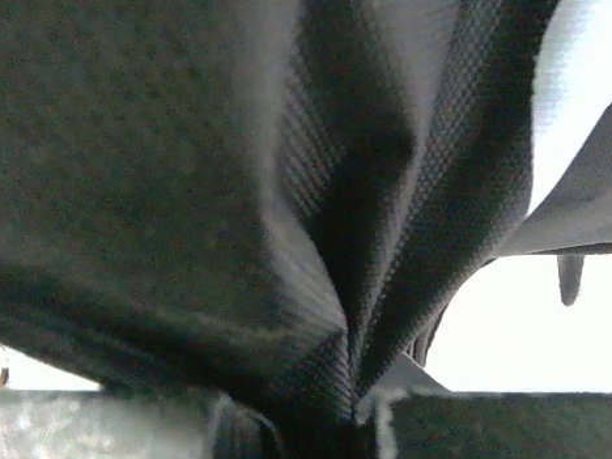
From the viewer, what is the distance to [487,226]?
7.6 centimetres

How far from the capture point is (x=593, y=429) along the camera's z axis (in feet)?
0.104

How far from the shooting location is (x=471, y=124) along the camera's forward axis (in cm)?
7.1

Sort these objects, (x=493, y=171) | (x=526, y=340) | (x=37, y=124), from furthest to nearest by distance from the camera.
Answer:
(x=526, y=340) → (x=493, y=171) → (x=37, y=124)

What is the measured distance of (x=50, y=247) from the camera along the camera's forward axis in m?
0.058

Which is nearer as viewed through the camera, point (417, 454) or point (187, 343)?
point (417, 454)

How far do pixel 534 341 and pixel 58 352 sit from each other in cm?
53.8

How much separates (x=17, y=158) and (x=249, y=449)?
0.111 feet

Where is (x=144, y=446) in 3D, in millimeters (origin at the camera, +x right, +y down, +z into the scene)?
(-9, 12, 32)

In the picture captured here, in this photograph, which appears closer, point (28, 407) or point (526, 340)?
point (28, 407)

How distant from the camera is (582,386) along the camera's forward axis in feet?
1.612

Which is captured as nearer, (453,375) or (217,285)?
(217,285)

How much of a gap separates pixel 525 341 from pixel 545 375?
0.039 meters

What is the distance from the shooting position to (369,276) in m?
0.070

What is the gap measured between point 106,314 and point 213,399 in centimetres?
3.2

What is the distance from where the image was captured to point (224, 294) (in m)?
0.061

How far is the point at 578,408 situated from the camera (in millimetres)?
32

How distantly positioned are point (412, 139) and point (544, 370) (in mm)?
513

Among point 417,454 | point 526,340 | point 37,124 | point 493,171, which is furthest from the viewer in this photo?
point 526,340

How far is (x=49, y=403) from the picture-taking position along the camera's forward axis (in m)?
0.034

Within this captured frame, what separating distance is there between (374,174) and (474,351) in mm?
520

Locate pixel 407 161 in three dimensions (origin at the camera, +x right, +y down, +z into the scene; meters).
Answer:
(0.012, -0.008, 0.066)

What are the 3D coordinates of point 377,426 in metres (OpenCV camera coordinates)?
(0.004, 0.012, 0.033)
